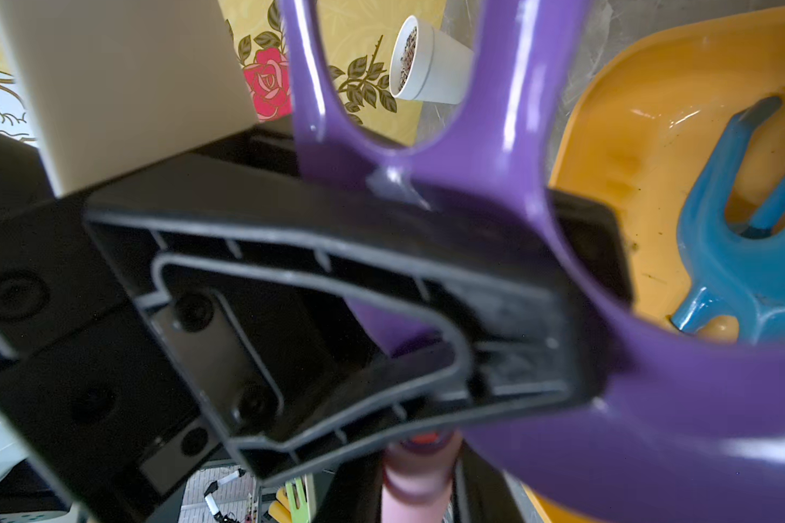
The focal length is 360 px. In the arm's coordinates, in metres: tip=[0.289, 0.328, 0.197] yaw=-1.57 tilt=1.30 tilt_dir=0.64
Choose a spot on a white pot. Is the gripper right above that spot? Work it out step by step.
White pot: at (440, 68)
Going straight down, the gripper lands at: (412, 429)
Offset right in the picture: about -0.187 m (as if seen from straight overhead; perspective puts the point's pixel right of the landing spot)
Offset up in the picture: about 0.345 m
Picture right, in the arm's axes = (cos(yaw), sin(yaw)) = (cos(-1.57), sin(-1.57)) = (0.001, -1.000)
Picture up, in the arm's axes = (-sin(yaw), cos(yaw)) = (1.000, 0.001)
Move = offset right * picture right + offset up * picture up = -0.187 * (0.001, -1.000) + 0.345 * (1.000, 0.001) = (0.345, 0.187) m
Target = tip + move = (0.289, 0.328) + (0.345, 0.187) = (0.634, 0.515) m
Distance to move = sqrt(0.345^2 + 0.187^2) = 0.392 m
Lined up (within 0.02 m)? 0.392 >= 0.02, so no
